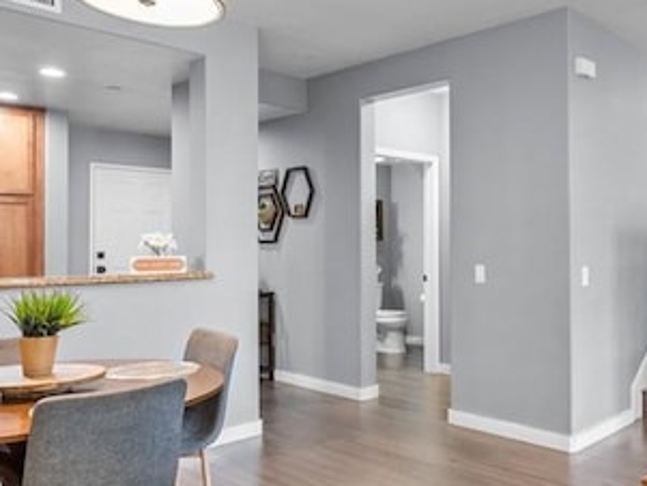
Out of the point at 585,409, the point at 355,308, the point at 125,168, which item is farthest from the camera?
the point at 125,168

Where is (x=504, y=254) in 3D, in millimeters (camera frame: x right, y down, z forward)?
(1176, 77, 3933)

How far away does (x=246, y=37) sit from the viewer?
421cm

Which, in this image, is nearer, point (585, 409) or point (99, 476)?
point (99, 476)

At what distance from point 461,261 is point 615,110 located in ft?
4.82

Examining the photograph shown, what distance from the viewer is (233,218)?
4.13 metres

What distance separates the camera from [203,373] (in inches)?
101

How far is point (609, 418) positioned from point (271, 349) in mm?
3062

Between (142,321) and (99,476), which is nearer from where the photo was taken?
(99,476)

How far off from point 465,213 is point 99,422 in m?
2.91

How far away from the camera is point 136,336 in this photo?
379cm

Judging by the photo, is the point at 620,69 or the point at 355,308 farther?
the point at 355,308

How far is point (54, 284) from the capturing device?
3494mm

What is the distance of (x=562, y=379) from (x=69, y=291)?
275cm

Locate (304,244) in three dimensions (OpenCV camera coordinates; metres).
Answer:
(-0.12, 0.01, 5.60)

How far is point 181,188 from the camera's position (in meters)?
4.79

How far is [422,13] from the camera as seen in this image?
3.81 metres

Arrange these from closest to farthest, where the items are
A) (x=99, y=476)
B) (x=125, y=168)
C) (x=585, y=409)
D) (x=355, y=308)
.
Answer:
(x=99, y=476) → (x=585, y=409) → (x=355, y=308) → (x=125, y=168)

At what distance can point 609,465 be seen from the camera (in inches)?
130

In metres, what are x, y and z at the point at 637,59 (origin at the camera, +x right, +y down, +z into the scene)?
(2.27, -1.33, 4.20)

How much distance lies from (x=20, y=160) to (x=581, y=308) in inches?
193

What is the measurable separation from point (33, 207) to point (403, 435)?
12.8 ft

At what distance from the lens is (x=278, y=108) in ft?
18.2
